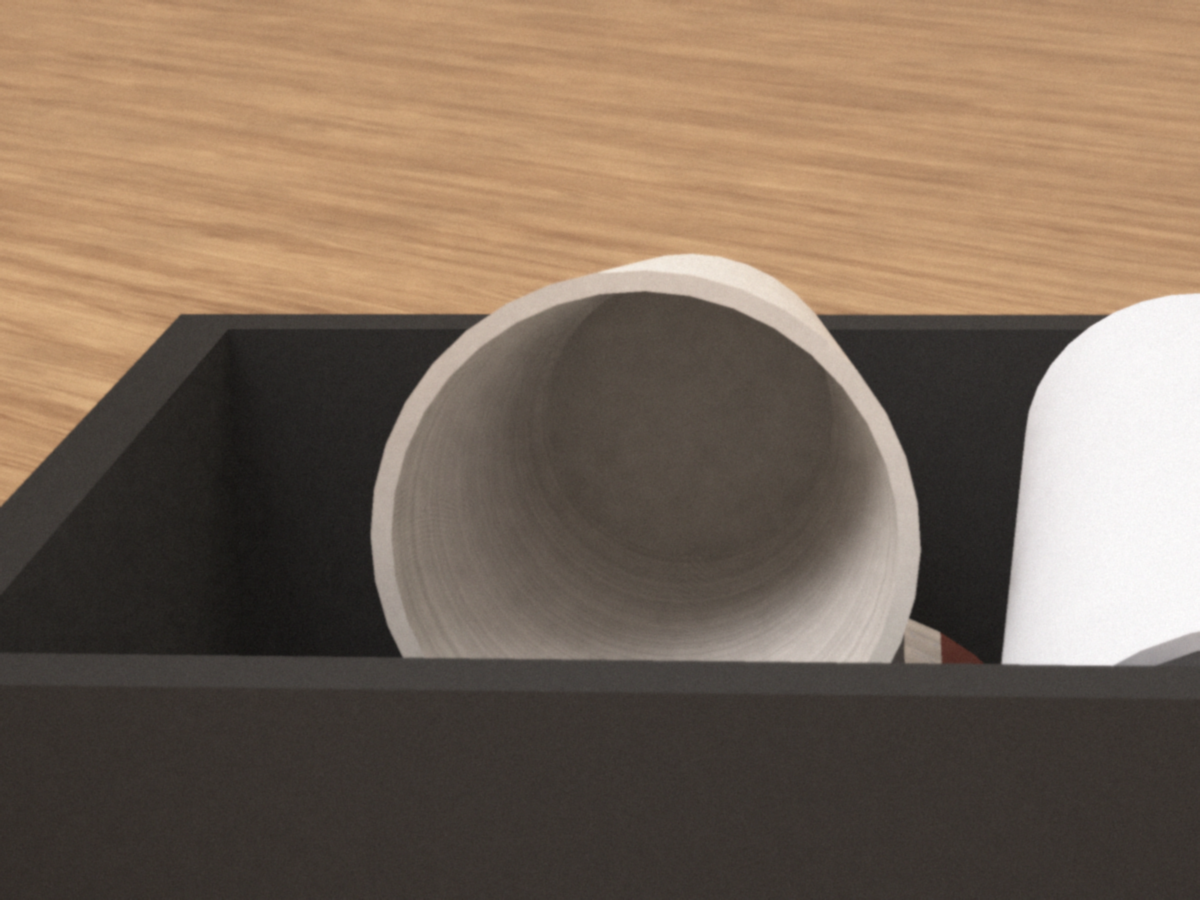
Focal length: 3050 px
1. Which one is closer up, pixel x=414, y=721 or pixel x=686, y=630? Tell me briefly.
It's pixel x=414, y=721.
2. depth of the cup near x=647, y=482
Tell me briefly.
Approximately 53.0 cm.
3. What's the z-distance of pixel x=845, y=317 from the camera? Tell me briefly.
Roughly 56.9 cm from the viewpoint.
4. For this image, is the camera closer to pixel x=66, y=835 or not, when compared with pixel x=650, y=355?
yes
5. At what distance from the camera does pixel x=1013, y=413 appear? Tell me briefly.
It's 56.2 cm away.
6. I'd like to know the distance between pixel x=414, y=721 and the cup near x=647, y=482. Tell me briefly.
My estimate is 15.0 cm.
